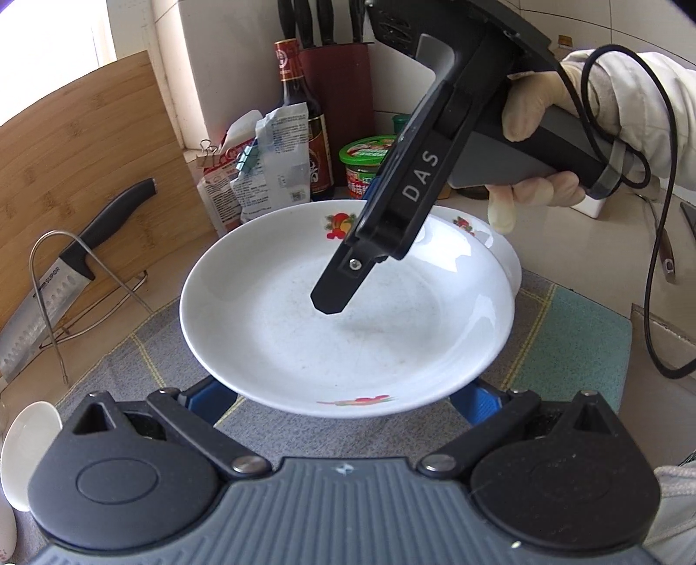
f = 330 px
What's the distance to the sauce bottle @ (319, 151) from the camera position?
roughly 16 in
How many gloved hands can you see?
I can see one gloved hand.
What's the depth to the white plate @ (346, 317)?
roughly 7 in
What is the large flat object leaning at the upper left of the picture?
A wooden cutting board.
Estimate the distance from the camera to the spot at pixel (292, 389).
roughly 5 in
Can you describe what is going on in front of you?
A white dish with red fruit decorations is held up by my gripper above a grey cloth on a kitchen counter. A gloved hand on the right holds another black device marked DAS, with its tip over the dish. Behind them are a wooden board, a knife, some packets and a dark bottle.
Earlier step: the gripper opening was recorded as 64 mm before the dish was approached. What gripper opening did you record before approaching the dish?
The recorded gripper opening was 64 mm.
